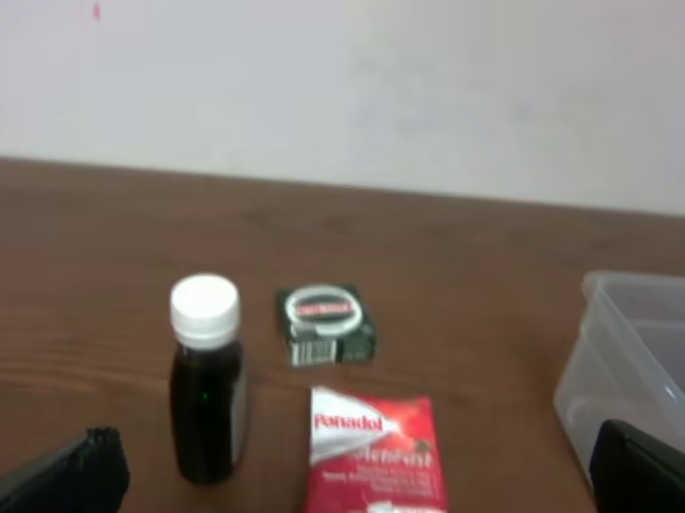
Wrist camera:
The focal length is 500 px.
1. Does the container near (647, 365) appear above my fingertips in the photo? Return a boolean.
True.
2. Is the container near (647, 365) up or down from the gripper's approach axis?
To aim directly at the container near (647, 365), the end effector must shift, in its own frame, down.
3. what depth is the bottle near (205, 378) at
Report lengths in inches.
The bottle near (205, 378) has a depth from the camera of 8.8 inches.
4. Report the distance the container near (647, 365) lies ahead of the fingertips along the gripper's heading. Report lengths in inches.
For the fingertips to be even with the container near (647, 365), the arm must advance 4.9 inches.
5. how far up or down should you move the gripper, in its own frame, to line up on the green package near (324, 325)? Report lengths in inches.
The gripper's vertical error to the green package near (324, 325), expressed in its own frame, is 4.4 inches down.
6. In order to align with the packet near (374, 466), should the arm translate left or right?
To center on the packet near (374, 466), the arm must translate right.
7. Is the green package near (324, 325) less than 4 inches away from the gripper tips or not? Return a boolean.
False
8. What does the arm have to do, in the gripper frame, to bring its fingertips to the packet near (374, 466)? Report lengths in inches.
The hand-frame displacement from the fingertips to the packet near (374, 466) is 0.6 inches right, 4.8 inches down and 4.2 inches forward.
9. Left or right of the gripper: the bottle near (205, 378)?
With the gripper as reference, the bottle near (205, 378) sits to the left.
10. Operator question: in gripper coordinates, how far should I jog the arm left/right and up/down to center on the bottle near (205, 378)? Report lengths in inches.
The alignment correction needed for the bottle near (205, 378) in gripper coordinates is 2.5 inches left and 2.7 inches down.
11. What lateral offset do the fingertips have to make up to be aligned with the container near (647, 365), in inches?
Compared with the fingertips, the container near (647, 365) sits off to the side by 5.8 inches right.
